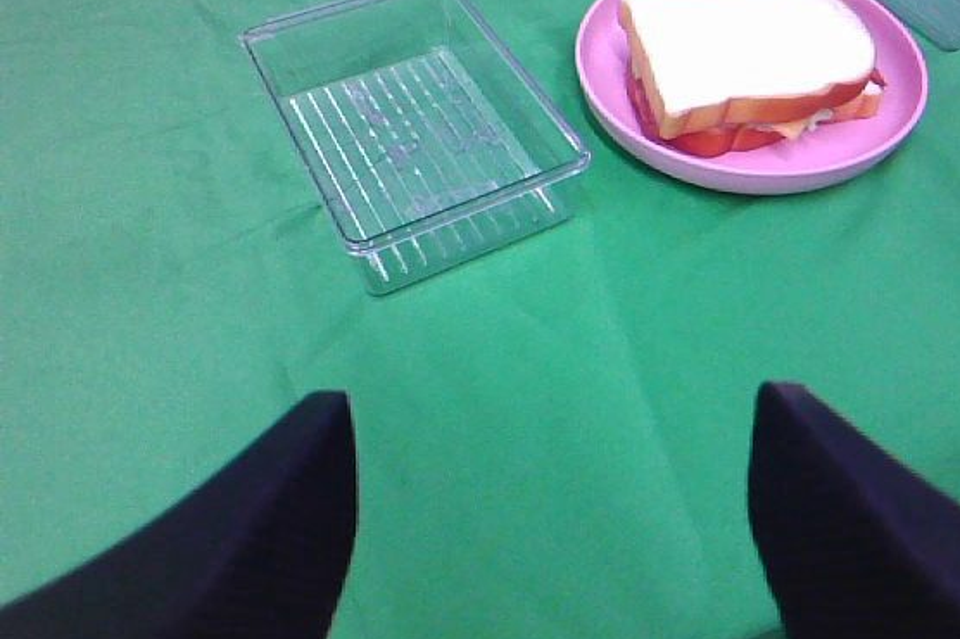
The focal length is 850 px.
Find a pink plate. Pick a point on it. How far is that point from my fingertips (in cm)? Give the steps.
Where the fingertips would meet: at (548, 446), depth ~ 12.1 cm
Pink plate: at (834, 152), depth ~ 50.2 cm
Forward = object depth - fingertip depth = 50.2 - 12.1 = 38.1 cm
Right of the fingertips ~ 16.8 cm
Down from the fingertips ~ -7.3 cm
Total distance = sqrt(forward**2 + right**2 + down**2) = sqrt(38.1**2 + 16.8**2 + (-7.3)**2) = 42.3 cm
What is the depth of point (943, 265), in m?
0.46
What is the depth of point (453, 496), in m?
0.37
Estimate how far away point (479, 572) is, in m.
0.35
